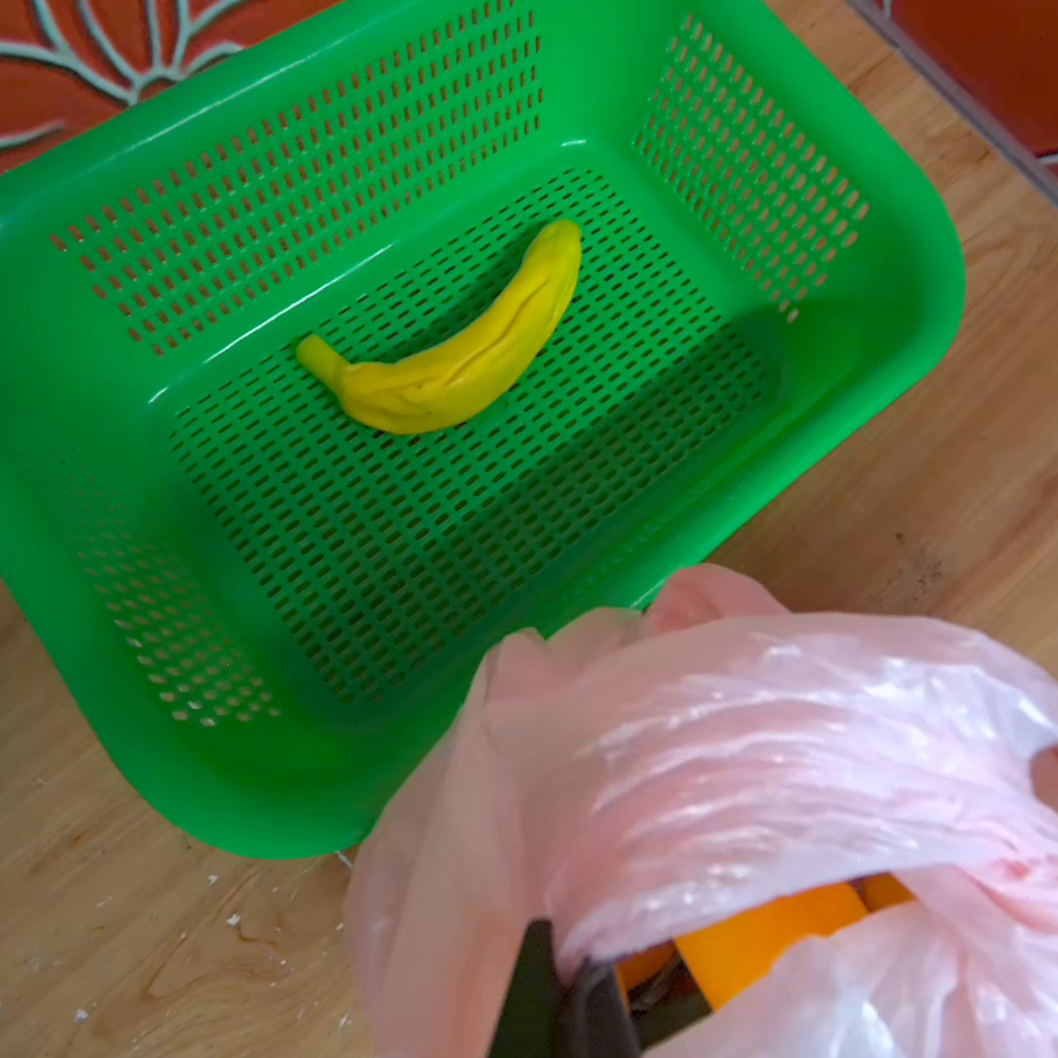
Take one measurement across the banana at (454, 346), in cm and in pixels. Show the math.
Real span ≈ 12.8 cm
Opposite edges: (340, 400), (573, 292)
Apparent span = sqrt((573 - 340)^2 + (400 - 292)^2) = 257 px
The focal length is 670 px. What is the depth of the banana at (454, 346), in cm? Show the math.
Depth = focal length * real span / apparent span = 670 * 12.8 / 257 = 33.4 cm
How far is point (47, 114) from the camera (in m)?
0.341
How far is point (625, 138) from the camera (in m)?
0.383
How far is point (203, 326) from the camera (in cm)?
33.1
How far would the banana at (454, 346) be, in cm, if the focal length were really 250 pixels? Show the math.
Depth = focal length * real span / apparent span = 250 * 12.8 / 257 = 12.5 cm
